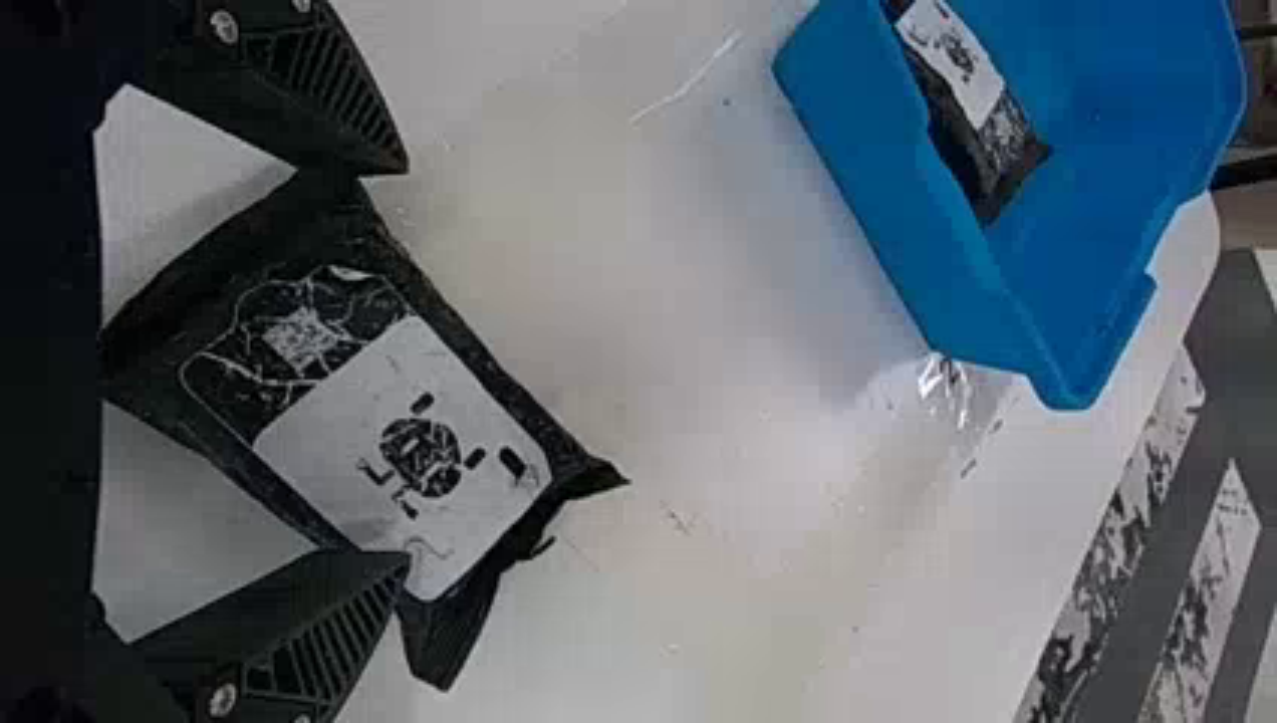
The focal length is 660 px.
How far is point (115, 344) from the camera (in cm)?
16.6
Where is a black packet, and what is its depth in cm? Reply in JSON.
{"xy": [293, 353], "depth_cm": 17.3}
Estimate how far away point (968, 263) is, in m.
0.279
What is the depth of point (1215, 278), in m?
2.533
